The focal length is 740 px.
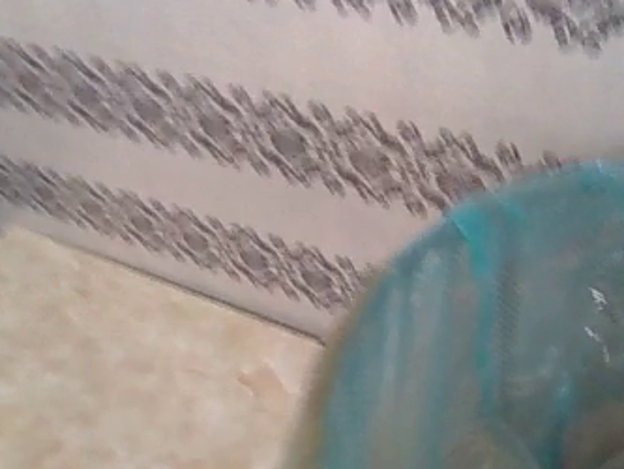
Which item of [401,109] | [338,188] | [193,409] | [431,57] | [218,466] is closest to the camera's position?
[431,57]

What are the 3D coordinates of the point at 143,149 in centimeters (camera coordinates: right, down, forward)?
(-12.9, -6.5, 58.5)

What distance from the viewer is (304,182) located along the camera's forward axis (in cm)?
51.3

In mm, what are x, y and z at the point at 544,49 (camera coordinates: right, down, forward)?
(111, -88, 354)

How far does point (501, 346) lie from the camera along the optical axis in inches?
13.25

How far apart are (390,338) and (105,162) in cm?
40.7

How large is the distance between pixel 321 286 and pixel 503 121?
23.7 centimetres

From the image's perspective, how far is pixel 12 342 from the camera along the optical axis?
681mm

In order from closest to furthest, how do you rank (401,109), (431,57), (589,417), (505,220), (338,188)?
(505,220) < (589,417) < (431,57) < (401,109) < (338,188)

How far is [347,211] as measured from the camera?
1.669 feet

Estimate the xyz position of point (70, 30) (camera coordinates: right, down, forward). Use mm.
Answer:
(-166, -139, 531)

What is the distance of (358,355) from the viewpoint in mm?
269

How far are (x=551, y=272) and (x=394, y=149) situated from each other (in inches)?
6.10

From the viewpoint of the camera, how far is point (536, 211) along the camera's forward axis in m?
0.305

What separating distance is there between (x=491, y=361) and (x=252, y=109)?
239mm

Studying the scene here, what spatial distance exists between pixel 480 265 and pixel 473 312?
0.023m

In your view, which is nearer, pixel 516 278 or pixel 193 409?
pixel 516 278

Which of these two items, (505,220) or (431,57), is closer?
(505,220)

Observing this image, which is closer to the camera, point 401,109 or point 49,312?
point 401,109

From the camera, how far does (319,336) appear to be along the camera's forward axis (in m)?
0.637

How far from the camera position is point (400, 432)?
0.975ft

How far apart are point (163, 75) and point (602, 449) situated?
0.362m

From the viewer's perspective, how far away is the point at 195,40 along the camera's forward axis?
0.474 meters
